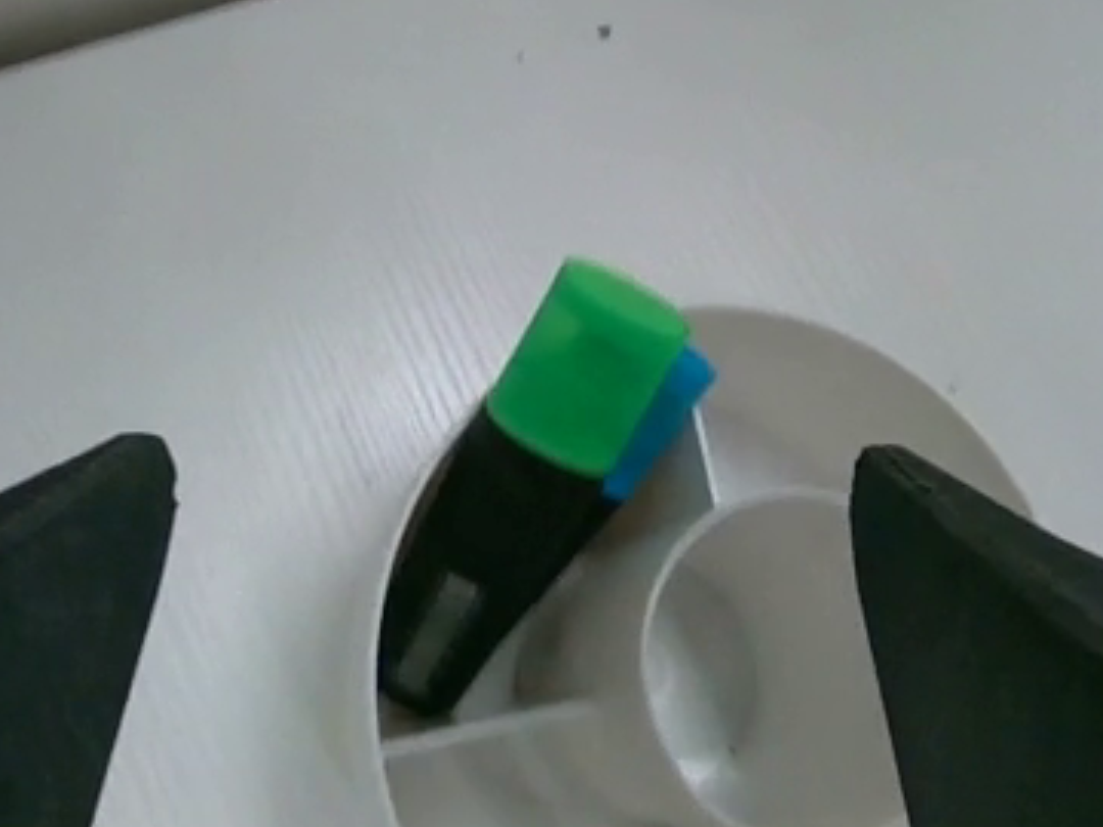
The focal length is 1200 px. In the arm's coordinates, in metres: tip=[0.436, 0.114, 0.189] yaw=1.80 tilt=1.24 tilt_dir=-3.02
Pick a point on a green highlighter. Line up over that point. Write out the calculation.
Green highlighter: pixel (510, 509)
Where the gripper would land: (375, 573)
Gap right in the image ≈ 0.022 m
Gap up in the image ≈ 0.009 m
Image right, in the arm's axes = (cos(yaw), sin(yaw)) = (cos(1.80), sin(1.80)) = (-0.227, 0.974)
Image up, in the arm's axes = (-sin(yaw), cos(yaw)) = (-0.974, -0.227)
Move = gap right · image right + gap up · image up = 0.022 · (-0.227, 0.974) + 0.009 · (-0.974, -0.227) = (-0.014, 0.019) m
Target = tip + move = (0.436, 0.114) + (-0.014, 0.019) = (0.422, 0.133) m
Length of the move = √((-0.014)² + 0.019²) = 0.024 m
Lined up before the move (within 0.02 m)? 0.024 ≥ 0.02, so no
